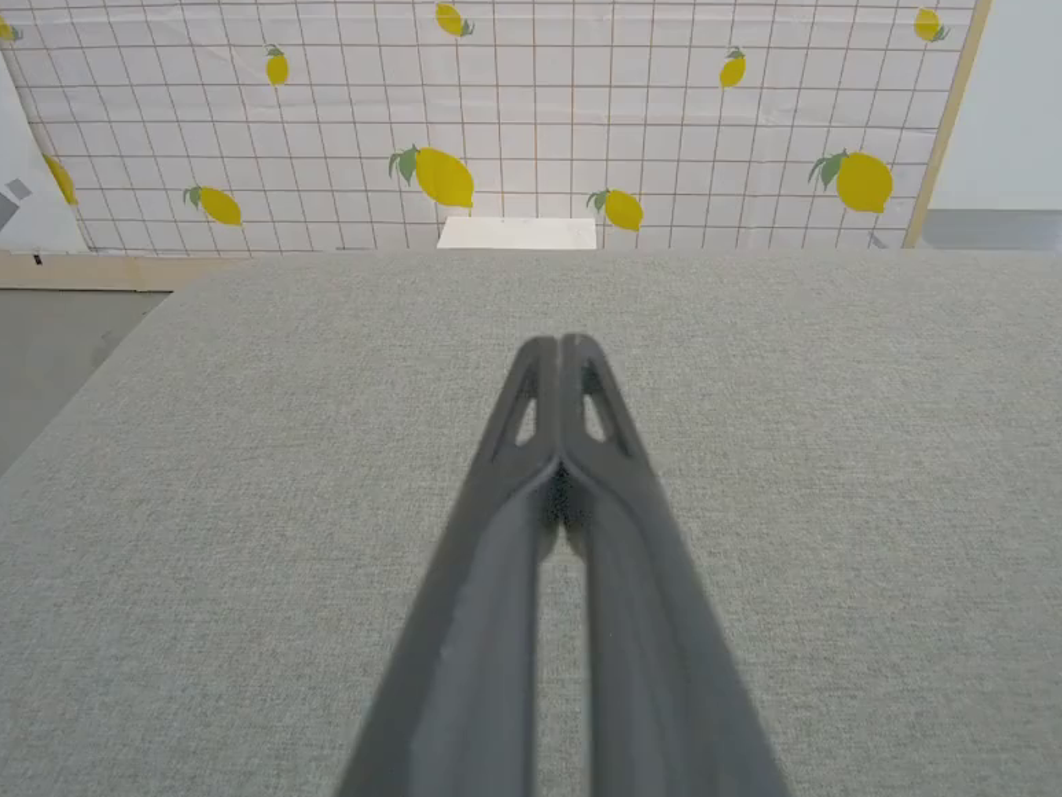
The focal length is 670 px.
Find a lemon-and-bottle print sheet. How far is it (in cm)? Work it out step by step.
Location: (356, 36)
Opposite edges: (3, 47), (965, 47)
Span in pixels = 965 - 3 = 962 px
Physical span ≈ 124.8 cm
Depth = focal length * physical span / span in pixels = 670 * 124.8 / 962 = 86.9 cm
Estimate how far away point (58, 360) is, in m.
0.983
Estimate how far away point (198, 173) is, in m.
0.968
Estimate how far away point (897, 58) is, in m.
0.837
